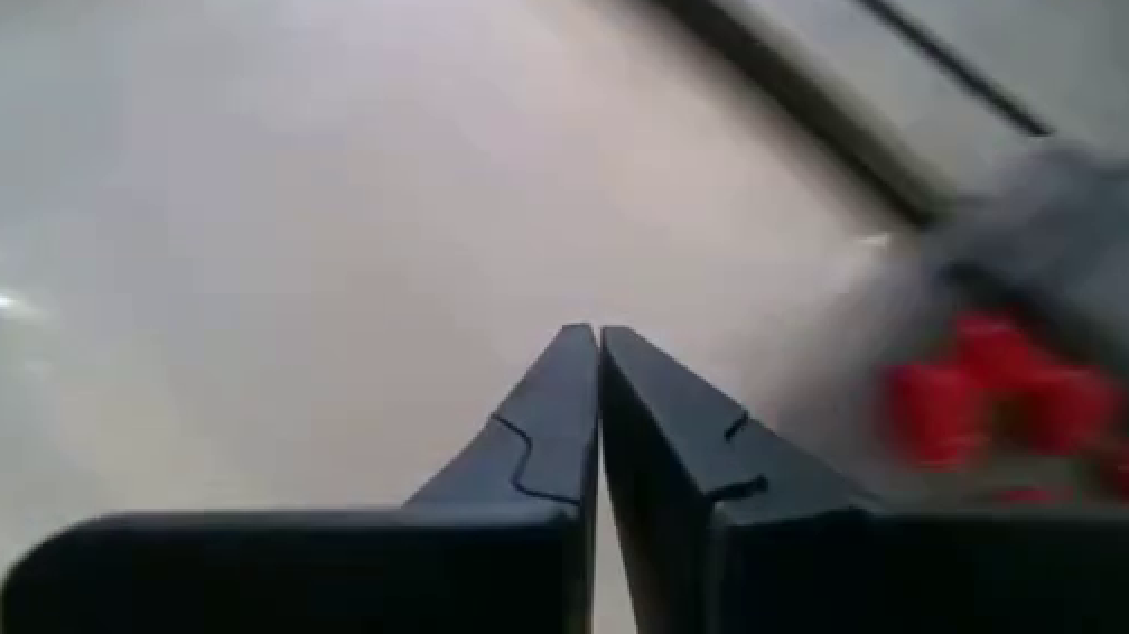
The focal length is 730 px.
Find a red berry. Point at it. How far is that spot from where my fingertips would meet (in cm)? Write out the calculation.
Where the fingertips would meet: at (611, 354), depth ≈ 10.9 cm
Red berry: at (937, 399), depth ≈ 24.5 cm
Forward = object depth − fingertip depth = 24.5 − 10.9 = 13.6 cm
Right of the fingertips ≈ 12.4 cm
Down from the fingertips ≈ 3.9 cm
Total distance = √(forward² + right² + down²) = √(13.6² + 12.4² + 3.9²) = 18.8 cm
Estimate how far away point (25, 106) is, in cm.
26.3
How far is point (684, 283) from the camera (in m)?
0.281
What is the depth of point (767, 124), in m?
0.325
